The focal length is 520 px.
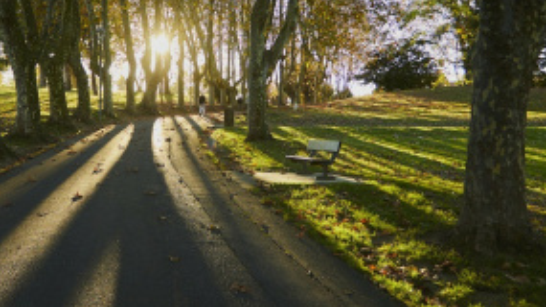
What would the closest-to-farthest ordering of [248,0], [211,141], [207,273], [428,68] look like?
1. [207,273]
2. [211,141]
3. [248,0]
4. [428,68]

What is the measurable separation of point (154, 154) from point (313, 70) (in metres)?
38.7

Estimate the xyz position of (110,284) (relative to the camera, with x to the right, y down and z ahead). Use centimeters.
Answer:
(-167, 131, 525)

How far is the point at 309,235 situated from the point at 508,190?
101 inches

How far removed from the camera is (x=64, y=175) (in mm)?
11373

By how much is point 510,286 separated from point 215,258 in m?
3.11

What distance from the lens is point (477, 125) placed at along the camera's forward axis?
22.8 feet

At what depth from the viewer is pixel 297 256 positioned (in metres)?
6.82

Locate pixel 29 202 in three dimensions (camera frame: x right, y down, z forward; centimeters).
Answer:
(-423, 85, 861)

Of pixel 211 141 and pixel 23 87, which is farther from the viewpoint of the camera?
pixel 211 141

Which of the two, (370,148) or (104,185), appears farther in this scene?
(370,148)

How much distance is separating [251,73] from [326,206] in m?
9.42

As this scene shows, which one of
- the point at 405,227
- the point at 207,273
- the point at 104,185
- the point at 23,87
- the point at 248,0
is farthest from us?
the point at 248,0

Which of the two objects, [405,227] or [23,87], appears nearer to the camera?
[405,227]

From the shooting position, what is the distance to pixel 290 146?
17.3 meters

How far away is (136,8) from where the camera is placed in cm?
3397

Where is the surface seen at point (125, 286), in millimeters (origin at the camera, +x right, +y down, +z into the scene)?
(-1511, 1319, 5245)

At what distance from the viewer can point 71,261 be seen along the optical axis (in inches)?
229

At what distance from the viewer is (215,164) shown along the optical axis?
1412cm

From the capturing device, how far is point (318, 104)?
46.5 meters

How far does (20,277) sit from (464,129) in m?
23.0

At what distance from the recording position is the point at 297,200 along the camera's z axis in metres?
9.86

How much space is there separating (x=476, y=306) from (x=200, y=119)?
26418 millimetres
